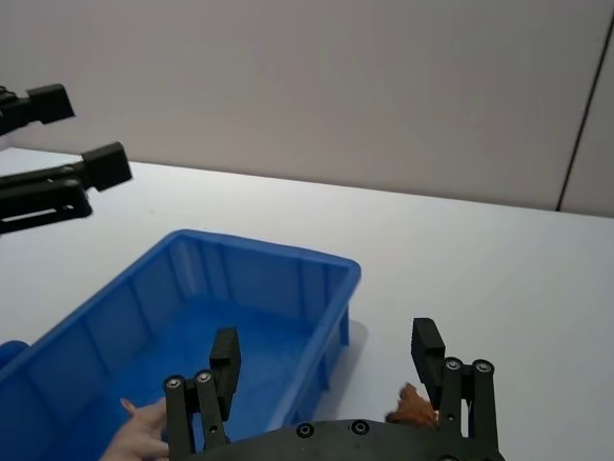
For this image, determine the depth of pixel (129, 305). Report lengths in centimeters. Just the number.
33.1
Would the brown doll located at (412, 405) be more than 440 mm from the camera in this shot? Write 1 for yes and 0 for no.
0
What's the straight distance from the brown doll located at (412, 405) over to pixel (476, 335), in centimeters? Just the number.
15.7
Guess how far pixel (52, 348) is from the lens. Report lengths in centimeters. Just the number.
27.5
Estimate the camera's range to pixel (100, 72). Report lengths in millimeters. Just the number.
647
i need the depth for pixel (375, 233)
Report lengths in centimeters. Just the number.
48.8
